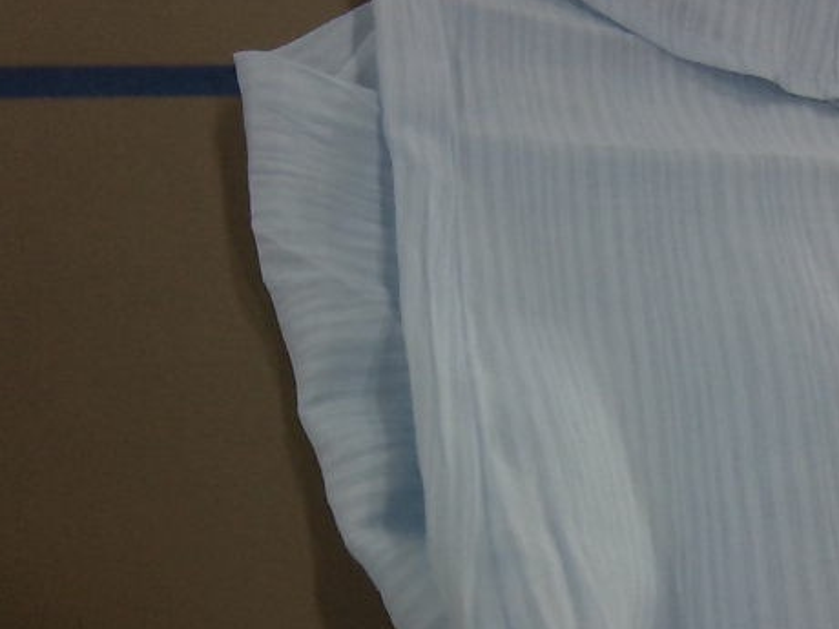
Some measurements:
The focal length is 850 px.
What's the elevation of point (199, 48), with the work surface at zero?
0.0 cm
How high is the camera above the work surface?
20.6 cm
